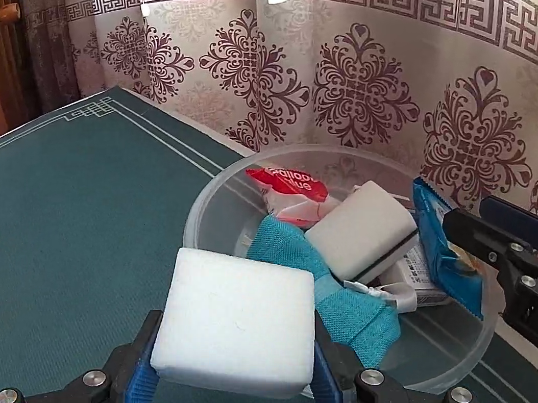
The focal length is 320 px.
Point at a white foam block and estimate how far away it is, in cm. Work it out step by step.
Pixel: (236, 325)
Edge pixels: (163, 311), (314, 342)
Size in the image = √((314 − 163)² + (342 − 311)²) = 154 px
Physical size ≈ 4.8 cm
Depth = focal length × physical size / size in the image = 320 × 4.8 / 154 = 10.0 cm
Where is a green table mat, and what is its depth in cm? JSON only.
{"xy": [55, 233], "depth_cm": 23.9}
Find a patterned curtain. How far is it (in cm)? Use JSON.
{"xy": [387, 91], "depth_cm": 26.7}
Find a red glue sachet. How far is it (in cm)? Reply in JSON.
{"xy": [287, 185], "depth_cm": 22.4}
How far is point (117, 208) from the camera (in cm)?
26.2
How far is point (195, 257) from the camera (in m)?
0.107
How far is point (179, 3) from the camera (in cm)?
32.0
